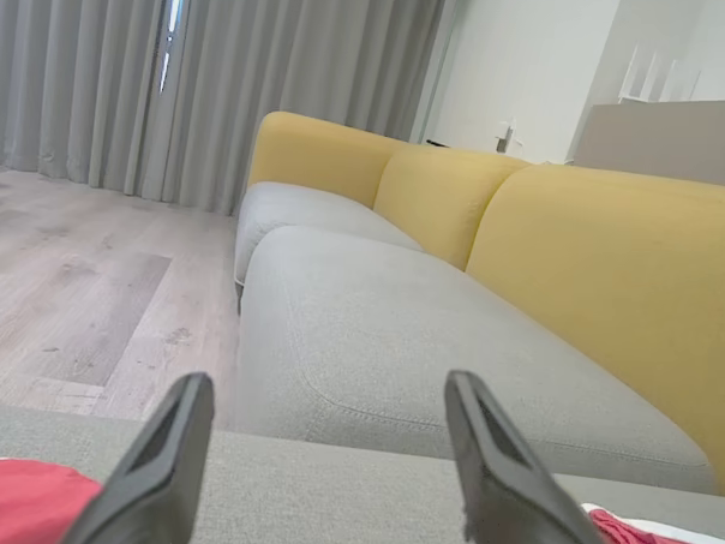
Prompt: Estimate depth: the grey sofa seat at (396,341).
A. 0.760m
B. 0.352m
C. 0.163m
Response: A. 0.760m

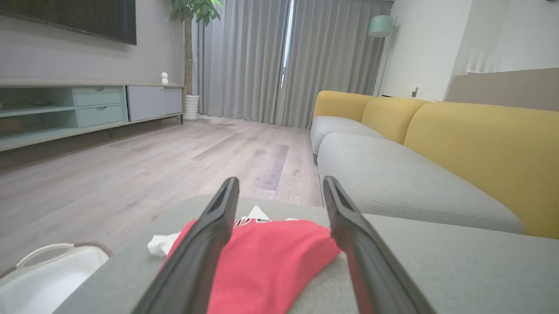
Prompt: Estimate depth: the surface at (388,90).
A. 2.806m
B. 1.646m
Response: A. 2.806m

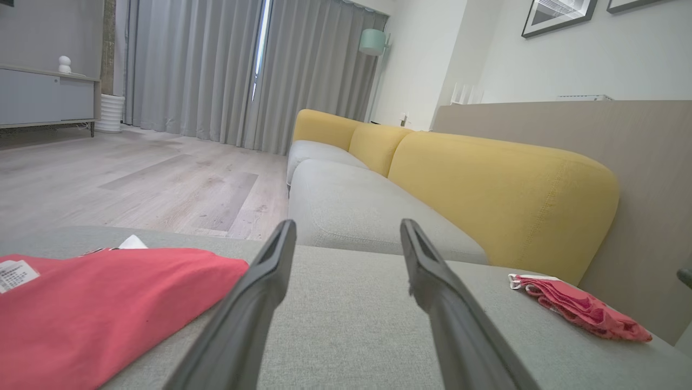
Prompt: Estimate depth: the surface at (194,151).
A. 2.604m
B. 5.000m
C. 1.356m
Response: A. 2.604m

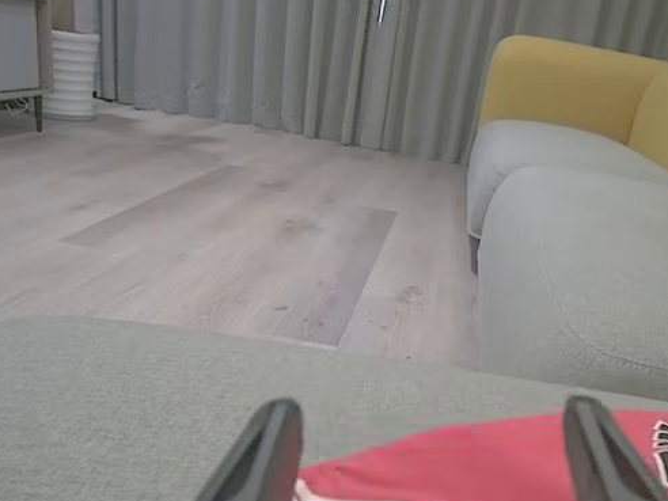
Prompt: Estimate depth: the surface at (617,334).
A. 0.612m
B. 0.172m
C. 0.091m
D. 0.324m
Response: A. 0.612m

